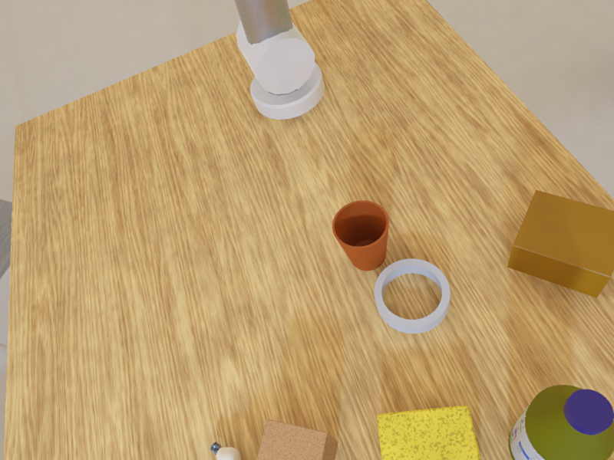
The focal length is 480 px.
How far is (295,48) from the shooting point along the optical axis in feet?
2.502

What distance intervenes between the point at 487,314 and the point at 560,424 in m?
0.234

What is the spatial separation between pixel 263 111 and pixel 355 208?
12.74 inches

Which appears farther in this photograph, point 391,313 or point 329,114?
point 329,114

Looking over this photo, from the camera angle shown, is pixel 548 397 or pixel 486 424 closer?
pixel 548 397

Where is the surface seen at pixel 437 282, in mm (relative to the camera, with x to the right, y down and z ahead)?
(170, 69, 629)

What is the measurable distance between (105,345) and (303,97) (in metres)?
0.509

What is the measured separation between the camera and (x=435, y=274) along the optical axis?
619mm

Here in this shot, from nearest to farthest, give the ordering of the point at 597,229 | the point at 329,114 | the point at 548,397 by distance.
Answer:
the point at 548,397, the point at 597,229, the point at 329,114

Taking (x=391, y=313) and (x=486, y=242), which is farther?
(x=486, y=242)

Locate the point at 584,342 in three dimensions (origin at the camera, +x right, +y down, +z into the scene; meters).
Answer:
(0.323, 0.131, 0.559)

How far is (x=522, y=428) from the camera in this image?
1.433 feet

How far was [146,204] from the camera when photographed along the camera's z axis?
0.832 meters

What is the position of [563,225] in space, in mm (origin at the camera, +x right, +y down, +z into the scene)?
(308, -5, 577)

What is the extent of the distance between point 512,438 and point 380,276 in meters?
0.237

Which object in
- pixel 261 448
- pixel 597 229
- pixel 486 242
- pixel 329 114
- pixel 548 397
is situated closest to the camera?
pixel 548 397

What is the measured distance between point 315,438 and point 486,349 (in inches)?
9.17

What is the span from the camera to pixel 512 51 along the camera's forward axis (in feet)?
6.697

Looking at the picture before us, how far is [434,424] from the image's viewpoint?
513 millimetres

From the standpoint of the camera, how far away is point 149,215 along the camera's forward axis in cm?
81.6

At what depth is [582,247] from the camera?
1.832 ft

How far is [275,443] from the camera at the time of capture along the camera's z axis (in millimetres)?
511

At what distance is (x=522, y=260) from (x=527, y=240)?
1.20 inches
